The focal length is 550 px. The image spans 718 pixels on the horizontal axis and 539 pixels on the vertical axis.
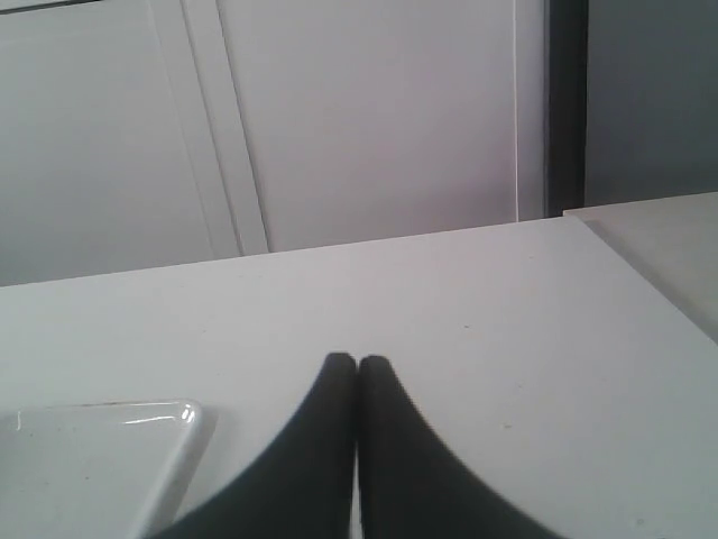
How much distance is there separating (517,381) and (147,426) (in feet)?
1.001

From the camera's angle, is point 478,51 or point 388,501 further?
point 478,51

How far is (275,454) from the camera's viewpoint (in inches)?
2.95

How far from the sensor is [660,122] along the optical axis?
789mm

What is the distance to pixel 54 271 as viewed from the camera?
949mm

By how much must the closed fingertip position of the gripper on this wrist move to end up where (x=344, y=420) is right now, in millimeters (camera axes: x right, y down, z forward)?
(-2, -3, -30)

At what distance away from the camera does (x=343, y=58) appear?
800 millimetres

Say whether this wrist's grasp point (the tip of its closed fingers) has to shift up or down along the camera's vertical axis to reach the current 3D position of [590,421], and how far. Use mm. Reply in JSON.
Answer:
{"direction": "down", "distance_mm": 90}

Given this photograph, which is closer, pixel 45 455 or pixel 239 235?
pixel 45 455

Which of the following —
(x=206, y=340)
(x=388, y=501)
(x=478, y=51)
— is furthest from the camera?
(x=478, y=51)

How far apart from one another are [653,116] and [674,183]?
11.0 cm

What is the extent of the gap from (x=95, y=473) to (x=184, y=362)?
0.140m

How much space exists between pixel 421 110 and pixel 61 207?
597 millimetres

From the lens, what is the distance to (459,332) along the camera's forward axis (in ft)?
1.676

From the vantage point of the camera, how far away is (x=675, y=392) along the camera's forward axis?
0.395 metres

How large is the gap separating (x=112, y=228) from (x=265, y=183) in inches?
10.59

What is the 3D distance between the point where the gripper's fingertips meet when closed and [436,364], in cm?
36.6

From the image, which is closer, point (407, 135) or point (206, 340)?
point (206, 340)

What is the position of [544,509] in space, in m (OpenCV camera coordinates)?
(0.109, 0.154, 0.325)

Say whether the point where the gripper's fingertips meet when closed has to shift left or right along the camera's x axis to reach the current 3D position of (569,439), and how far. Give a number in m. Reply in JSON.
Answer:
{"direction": "right", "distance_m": 0.141}

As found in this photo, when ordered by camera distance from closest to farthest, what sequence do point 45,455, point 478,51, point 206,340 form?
point 45,455 < point 206,340 < point 478,51

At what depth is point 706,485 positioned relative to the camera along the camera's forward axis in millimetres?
321

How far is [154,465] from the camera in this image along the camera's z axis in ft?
1.374

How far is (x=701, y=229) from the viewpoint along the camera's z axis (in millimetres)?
634

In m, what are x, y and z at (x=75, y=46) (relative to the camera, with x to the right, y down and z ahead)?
(-0.411, -0.287, 0.814)

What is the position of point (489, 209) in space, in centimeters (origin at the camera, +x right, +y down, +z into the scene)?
(20.6, -5.4, 86.4)

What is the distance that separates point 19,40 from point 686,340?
0.917 metres
